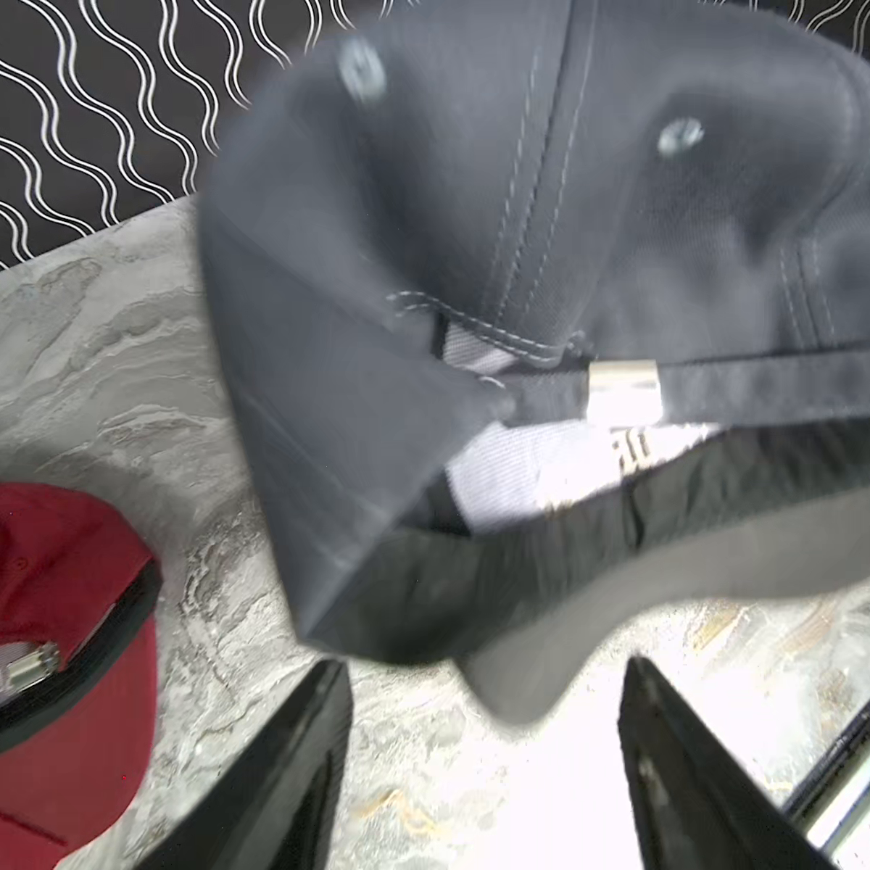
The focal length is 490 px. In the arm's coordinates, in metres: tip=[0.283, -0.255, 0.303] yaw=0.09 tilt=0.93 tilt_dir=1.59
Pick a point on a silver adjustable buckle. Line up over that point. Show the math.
Silver adjustable buckle: pixel (623, 385)
Spot straight below the gripper: (452, 671)
Gap right in the image ≈ 0.042 m
Gap up in the image ≈ 0.072 m
Image right, in the arm's axes = (cos(yaw), sin(yaw)) = (cos(0.09), sin(0.09)) = (0.996, 0.090)
Image up, in the arm's axes = (-sin(yaw), cos(yaw)) = (-0.090, 0.996)
Move = gap right · image right + gap up · image up = 0.042 · (0.996, 0.090) + 0.072 · (-0.090, 0.996) = (0.035, 0.075) m
Target = tip + move = (0.283, -0.255) + (0.035, 0.075) = (0.318, -0.180) m
Length of the move = √(0.035² + 0.075²) = 0.083 m
Lined up before the move (within 0.02 m)? 0.083 ≥ 0.02, so no
